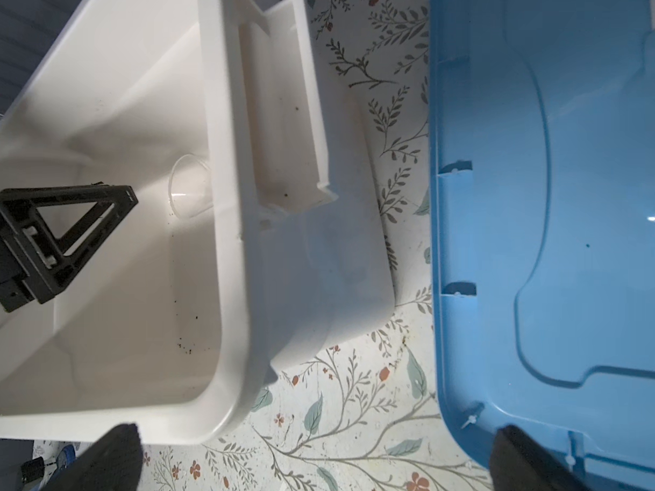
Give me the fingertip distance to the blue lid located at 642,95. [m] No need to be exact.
~0.23 m

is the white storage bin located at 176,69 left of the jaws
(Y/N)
Y

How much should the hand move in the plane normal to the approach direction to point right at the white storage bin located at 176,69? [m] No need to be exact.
left 0.10 m, up 0.07 m

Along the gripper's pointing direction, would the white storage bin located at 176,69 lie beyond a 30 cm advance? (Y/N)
N

